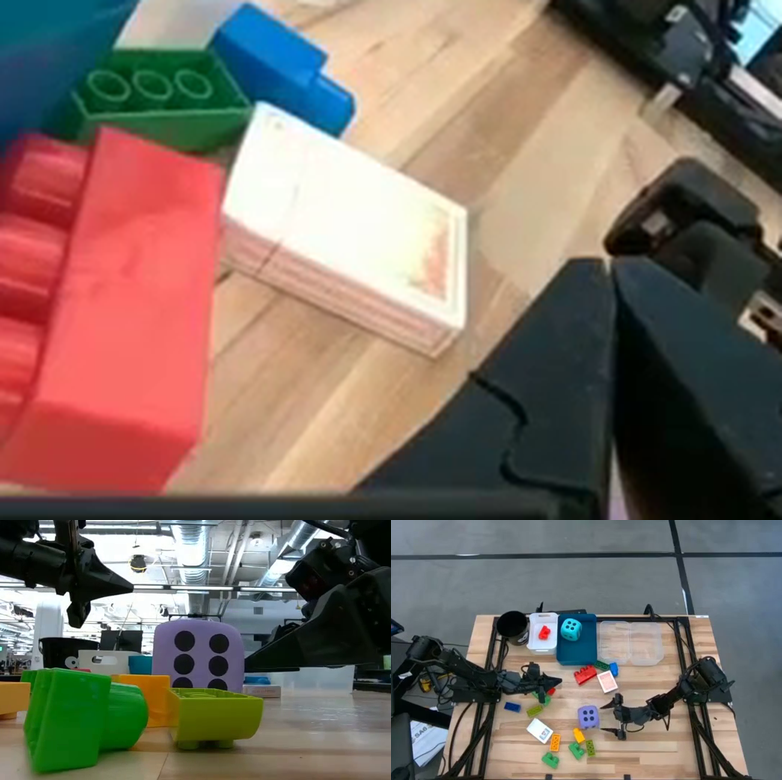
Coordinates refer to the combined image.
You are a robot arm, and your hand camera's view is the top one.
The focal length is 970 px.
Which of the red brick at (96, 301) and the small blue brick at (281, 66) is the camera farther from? The small blue brick.
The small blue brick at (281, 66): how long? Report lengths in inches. About 2.3 inches.
